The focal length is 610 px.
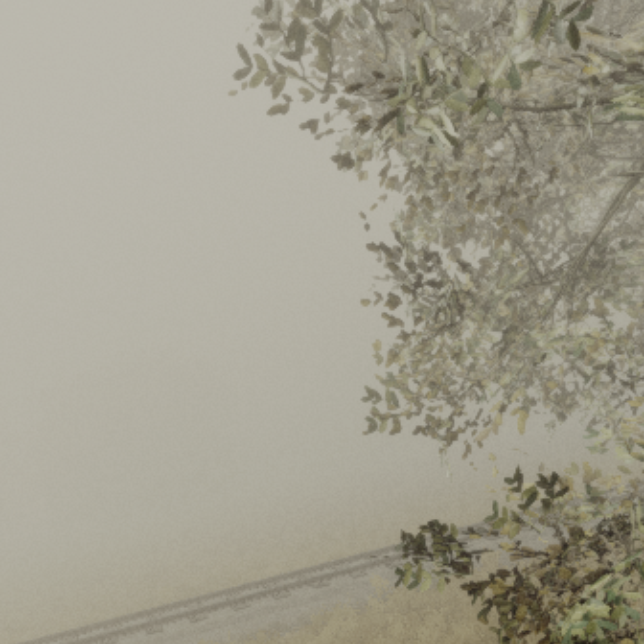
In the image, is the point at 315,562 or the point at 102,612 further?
the point at 315,562

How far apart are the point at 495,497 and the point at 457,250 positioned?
63.9ft

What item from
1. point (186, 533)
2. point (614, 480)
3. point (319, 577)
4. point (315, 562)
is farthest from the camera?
point (186, 533)

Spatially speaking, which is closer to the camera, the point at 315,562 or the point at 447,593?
the point at 447,593

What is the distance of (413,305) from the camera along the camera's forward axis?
10006 mm

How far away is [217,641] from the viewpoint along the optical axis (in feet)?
45.1

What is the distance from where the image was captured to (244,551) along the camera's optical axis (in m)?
27.5

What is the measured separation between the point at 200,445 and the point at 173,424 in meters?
8.20

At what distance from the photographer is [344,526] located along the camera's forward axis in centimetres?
2935

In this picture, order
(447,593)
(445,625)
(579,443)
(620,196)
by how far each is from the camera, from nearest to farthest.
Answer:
(620,196) → (445,625) → (447,593) → (579,443)

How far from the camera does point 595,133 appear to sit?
7.99 m

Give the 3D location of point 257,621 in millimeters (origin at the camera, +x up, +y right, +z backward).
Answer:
(-7232, -1534, -14336)

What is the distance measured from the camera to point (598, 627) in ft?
14.6

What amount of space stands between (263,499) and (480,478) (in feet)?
87.3

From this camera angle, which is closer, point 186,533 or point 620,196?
point 620,196
